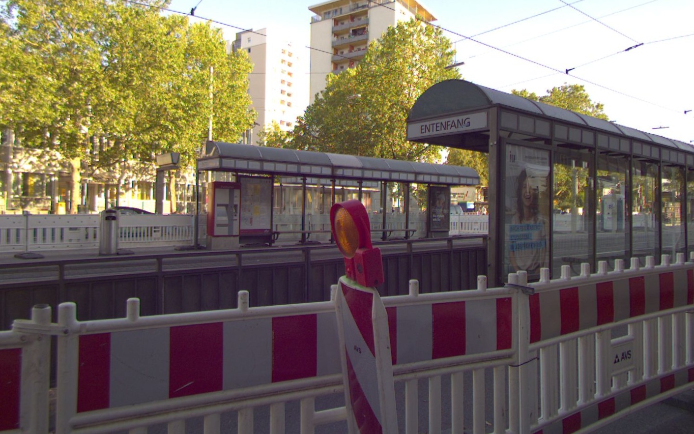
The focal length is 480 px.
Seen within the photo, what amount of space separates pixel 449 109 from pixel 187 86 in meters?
28.3

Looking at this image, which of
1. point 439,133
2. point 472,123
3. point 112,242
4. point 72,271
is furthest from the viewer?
point 112,242

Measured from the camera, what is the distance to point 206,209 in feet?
46.8

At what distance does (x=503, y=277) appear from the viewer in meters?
6.63

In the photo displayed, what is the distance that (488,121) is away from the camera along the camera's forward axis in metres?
6.52

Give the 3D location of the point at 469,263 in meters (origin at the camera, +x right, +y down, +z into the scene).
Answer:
(1.55, 0.57, 6.31)

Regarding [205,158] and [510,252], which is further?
[205,158]

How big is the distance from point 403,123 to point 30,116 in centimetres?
2689

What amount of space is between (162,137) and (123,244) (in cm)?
2008

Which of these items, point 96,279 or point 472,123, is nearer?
point 472,123

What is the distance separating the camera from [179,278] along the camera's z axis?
30.5 feet

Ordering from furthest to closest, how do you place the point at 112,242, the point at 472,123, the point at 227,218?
the point at 227,218, the point at 112,242, the point at 472,123

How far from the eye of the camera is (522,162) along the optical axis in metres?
6.92

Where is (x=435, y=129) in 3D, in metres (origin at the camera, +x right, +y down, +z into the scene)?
(1.30, -1.25, 7.18)

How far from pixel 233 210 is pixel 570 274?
30.1 ft

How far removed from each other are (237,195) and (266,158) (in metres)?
1.65

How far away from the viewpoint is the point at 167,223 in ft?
46.2

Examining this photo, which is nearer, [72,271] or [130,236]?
[72,271]

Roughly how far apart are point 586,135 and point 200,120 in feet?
108

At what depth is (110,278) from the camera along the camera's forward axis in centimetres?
896

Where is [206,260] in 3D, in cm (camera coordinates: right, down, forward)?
(-356, 106, 1212)

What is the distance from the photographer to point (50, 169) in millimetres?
38572

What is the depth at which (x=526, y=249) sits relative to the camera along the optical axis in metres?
7.04
